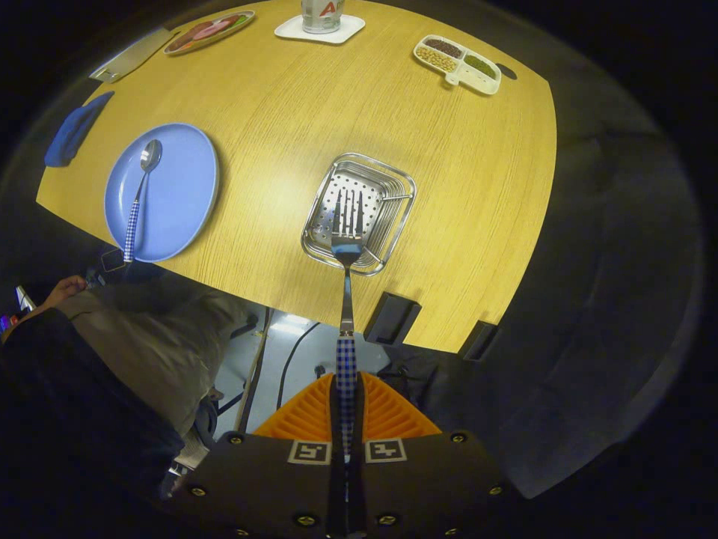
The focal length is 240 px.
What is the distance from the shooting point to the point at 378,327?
0.312 m

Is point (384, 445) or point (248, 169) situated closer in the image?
point (384, 445)

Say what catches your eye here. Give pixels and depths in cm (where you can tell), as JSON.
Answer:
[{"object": "fork", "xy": [347, 299]}, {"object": "spoon", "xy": [138, 198]}, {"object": "table", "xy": [463, 186], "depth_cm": 28.6}, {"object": "wire cutlery holder", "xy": [375, 221]}, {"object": "blue plate", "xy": [179, 186], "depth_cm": 23.3}]

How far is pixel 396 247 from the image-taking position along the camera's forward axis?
0.297 metres

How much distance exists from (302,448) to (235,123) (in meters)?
0.358

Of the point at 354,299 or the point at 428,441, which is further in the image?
the point at 354,299

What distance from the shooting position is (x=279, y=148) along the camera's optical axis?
249 mm

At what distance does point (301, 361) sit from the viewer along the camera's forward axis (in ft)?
3.749

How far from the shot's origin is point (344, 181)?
267 millimetres

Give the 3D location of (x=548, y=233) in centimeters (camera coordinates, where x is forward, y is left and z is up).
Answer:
(31.1, -31.2, 7.1)

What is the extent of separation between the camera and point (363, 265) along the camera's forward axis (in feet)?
0.944

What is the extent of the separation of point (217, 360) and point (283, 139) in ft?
1.555

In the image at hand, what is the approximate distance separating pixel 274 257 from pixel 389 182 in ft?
0.563

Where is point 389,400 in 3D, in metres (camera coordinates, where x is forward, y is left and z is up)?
(0.102, -0.015, -0.072)

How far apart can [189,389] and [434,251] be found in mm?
435

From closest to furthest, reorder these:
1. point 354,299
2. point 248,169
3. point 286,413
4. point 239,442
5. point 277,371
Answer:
point 239,442, point 286,413, point 248,169, point 354,299, point 277,371

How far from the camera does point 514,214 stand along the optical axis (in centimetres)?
30.6

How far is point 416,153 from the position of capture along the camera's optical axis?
0.269 metres
